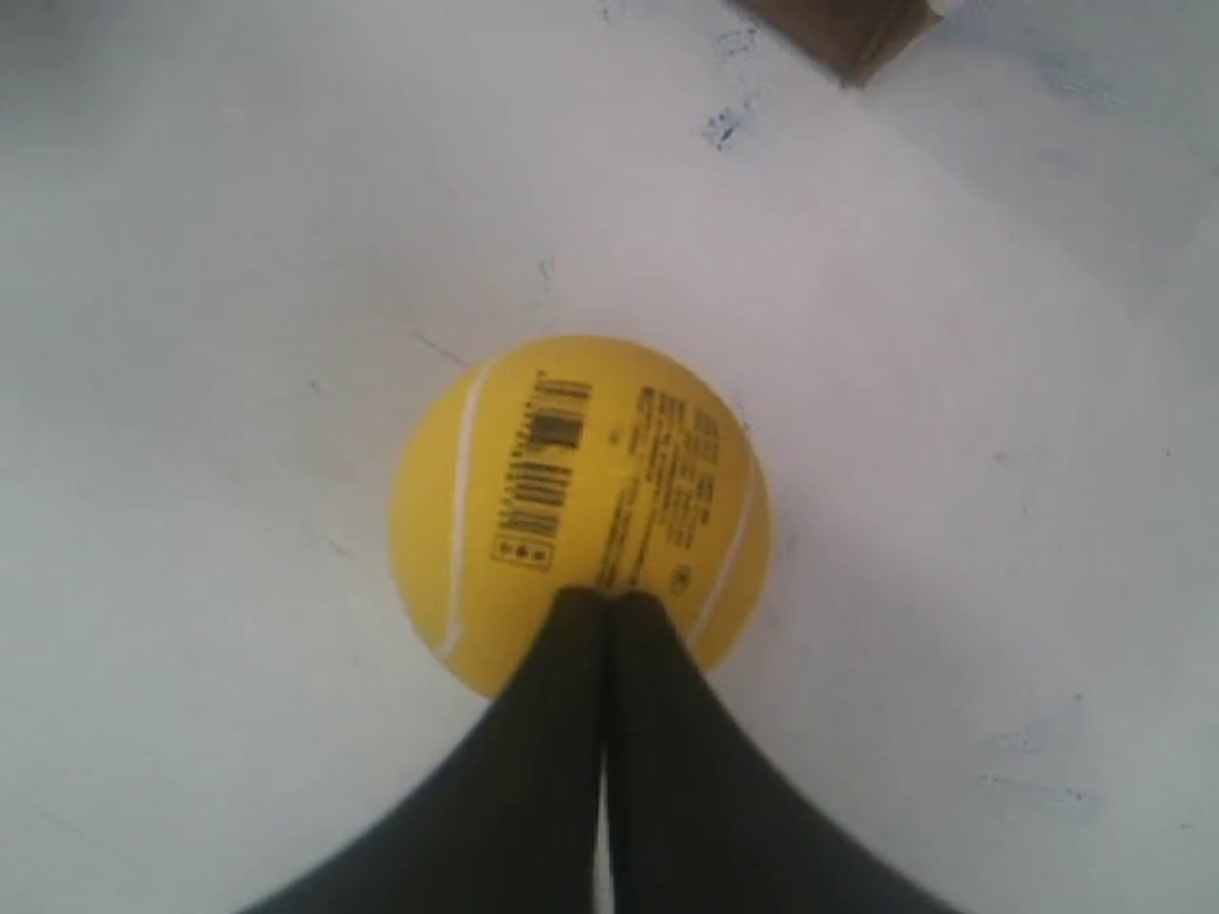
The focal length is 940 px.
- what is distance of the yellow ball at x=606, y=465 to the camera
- About 12.6 centimetres
